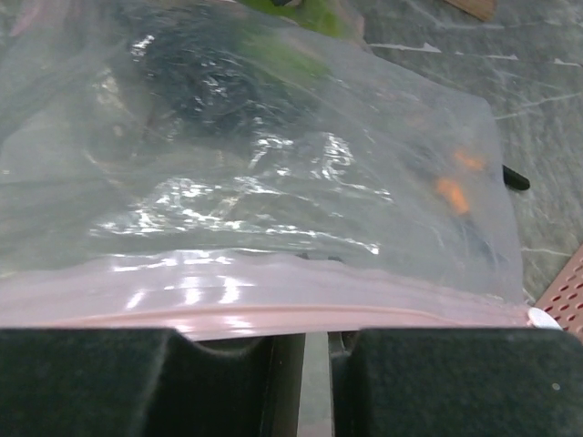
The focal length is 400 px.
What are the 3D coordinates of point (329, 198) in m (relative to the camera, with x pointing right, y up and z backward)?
(0.028, 0.015, -0.291)

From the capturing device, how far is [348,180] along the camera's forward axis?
0.986 ft

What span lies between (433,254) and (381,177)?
0.242 ft

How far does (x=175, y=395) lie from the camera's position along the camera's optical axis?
0.04 meters

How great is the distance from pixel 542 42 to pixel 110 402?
56.7 cm

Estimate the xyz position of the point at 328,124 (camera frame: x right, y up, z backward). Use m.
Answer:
(0.030, 0.075, -0.315)

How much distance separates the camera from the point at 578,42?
1.536ft

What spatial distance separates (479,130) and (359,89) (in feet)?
0.44

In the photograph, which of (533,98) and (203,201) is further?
(533,98)

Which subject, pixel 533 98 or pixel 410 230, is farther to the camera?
pixel 533 98

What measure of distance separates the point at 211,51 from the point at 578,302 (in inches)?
13.44

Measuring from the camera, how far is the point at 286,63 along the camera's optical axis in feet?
1.05

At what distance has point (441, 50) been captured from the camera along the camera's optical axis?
1.266ft

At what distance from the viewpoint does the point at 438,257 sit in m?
0.31

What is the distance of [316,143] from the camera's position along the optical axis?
30.4 cm

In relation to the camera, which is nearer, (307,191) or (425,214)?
(307,191)

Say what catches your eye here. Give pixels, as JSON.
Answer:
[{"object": "pink zip strip", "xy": [211, 295]}]

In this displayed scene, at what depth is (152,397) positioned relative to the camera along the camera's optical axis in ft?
0.10
